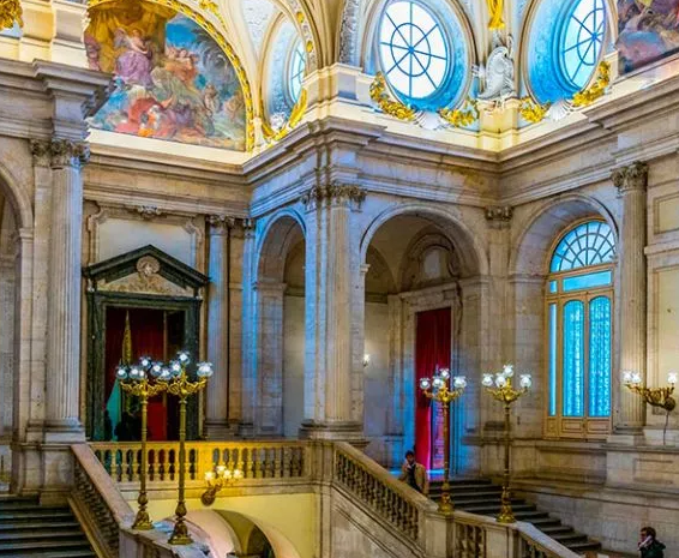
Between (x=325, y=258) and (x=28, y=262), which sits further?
(x=325, y=258)

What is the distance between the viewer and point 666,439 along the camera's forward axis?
16496 mm

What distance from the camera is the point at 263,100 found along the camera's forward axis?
2298 cm

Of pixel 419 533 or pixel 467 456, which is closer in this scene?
pixel 419 533

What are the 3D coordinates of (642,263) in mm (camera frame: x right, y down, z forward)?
(5235, -270, 17366)

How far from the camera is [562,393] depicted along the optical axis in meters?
20.4

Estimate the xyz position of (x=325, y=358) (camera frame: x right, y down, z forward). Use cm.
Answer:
(-26, 150, 1913)

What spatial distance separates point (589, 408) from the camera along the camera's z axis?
19.5 m

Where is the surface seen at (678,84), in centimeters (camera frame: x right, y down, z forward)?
(552, -316, 1636)

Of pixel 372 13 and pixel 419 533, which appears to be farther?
pixel 372 13

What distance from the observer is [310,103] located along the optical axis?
66.9 feet

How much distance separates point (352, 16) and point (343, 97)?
1597mm

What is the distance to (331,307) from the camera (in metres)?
19.1

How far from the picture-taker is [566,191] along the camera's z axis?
64.6ft

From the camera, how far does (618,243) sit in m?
18.1

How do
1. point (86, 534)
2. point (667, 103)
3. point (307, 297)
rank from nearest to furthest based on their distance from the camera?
point (86, 534) < point (667, 103) < point (307, 297)

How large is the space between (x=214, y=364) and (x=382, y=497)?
6460 mm

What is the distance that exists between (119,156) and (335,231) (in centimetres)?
522

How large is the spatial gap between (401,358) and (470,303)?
3519 mm

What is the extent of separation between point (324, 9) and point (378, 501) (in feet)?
31.0

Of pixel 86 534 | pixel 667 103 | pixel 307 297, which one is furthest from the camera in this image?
pixel 307 297

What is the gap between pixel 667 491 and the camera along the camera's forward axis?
16303mm

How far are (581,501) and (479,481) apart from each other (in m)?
2.77
